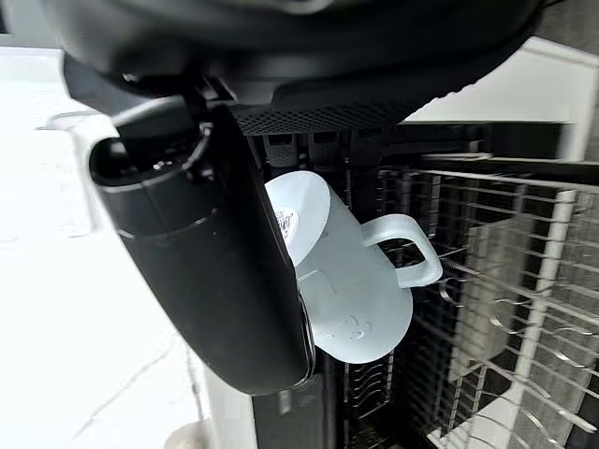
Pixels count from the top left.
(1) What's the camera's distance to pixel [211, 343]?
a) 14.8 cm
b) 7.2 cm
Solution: b
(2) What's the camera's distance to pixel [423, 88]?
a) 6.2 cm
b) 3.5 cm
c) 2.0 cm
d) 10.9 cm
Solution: a
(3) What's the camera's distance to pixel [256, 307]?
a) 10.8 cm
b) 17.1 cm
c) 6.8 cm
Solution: c
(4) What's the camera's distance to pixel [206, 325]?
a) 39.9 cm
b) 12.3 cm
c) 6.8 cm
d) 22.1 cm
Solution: c
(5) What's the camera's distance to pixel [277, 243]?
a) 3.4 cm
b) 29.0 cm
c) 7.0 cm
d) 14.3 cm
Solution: c
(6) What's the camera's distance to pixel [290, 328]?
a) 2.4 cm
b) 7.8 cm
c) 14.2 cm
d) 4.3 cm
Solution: b
